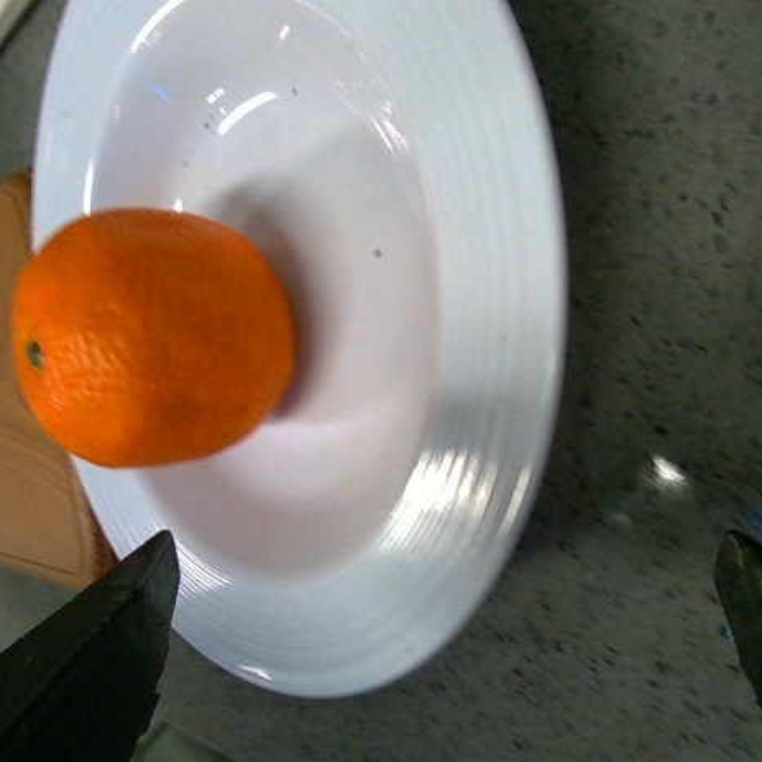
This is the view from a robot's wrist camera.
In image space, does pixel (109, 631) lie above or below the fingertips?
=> below
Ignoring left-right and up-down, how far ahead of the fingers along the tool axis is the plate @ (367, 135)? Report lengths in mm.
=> 102 millimeters
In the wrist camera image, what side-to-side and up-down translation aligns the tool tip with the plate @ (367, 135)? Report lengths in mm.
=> left 12 millimeters, then up 45 millimeters
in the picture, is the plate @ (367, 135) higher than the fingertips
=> yes
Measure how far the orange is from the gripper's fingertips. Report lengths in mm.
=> 89 millimeters
